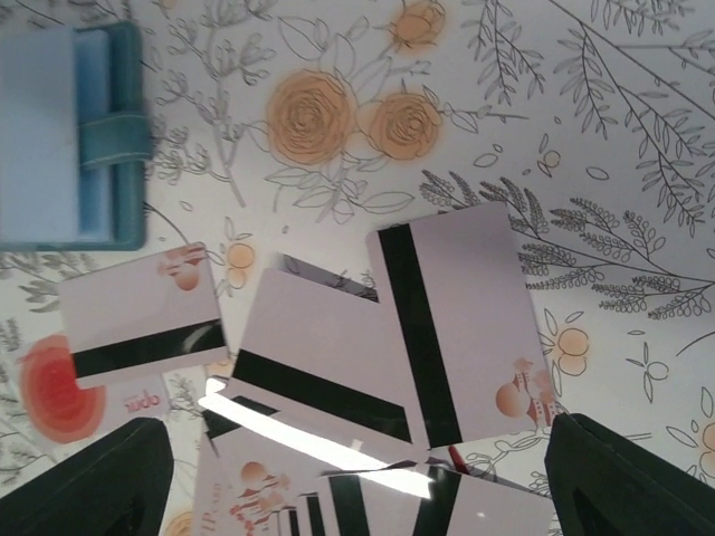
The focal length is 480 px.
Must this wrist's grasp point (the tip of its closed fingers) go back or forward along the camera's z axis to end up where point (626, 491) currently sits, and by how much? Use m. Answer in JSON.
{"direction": "back", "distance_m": 0.025}

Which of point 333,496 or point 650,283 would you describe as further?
point 333,496

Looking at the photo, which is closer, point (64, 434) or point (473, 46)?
point (473, 46)

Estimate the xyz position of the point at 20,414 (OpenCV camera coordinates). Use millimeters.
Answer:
(-176, 77, 245)

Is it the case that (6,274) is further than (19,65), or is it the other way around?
(6,274)

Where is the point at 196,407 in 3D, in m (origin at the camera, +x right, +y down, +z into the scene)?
(-0.074, 0.064, 0.218)

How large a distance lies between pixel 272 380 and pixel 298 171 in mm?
87

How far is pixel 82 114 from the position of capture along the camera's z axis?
212 mm

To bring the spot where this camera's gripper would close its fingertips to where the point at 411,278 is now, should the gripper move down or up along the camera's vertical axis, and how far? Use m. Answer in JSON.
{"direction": "up", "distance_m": 0.031}

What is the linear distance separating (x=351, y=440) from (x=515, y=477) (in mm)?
65

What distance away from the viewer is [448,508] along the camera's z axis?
0.609 feet

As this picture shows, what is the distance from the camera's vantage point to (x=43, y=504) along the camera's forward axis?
0.200 feet

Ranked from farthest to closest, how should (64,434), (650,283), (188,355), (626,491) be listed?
(64,434), (188,355), (650,283), (626,491)

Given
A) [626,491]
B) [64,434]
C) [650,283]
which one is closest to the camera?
[626,491]

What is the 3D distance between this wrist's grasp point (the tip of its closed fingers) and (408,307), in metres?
0.094

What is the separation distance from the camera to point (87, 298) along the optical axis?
231 mm

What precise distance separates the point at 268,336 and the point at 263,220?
0.164 feet

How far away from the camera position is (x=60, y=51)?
0.695ft

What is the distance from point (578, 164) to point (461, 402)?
0.320 feet

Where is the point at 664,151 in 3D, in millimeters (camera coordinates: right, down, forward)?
(106, -40, 166)

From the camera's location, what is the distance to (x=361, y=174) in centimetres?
19.5

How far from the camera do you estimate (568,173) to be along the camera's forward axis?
0.174 metres

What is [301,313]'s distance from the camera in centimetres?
19.3

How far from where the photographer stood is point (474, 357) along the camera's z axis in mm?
181

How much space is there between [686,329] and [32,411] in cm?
29.7

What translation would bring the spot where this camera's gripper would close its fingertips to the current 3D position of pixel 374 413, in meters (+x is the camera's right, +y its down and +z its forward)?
(0.006, 0.023, 0.093)

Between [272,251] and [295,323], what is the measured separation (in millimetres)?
34
